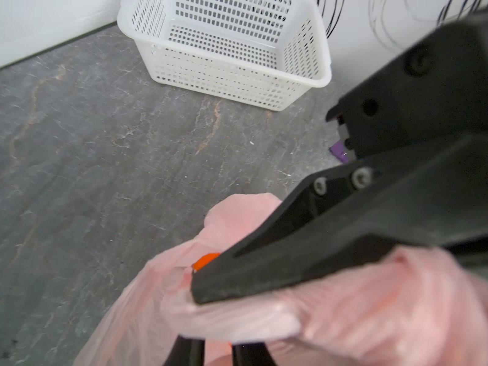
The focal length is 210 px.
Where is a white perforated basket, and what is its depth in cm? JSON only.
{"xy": [241, 49], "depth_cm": 49.7}
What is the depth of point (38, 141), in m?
0.31
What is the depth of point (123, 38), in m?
0.43
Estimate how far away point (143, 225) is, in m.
0.30
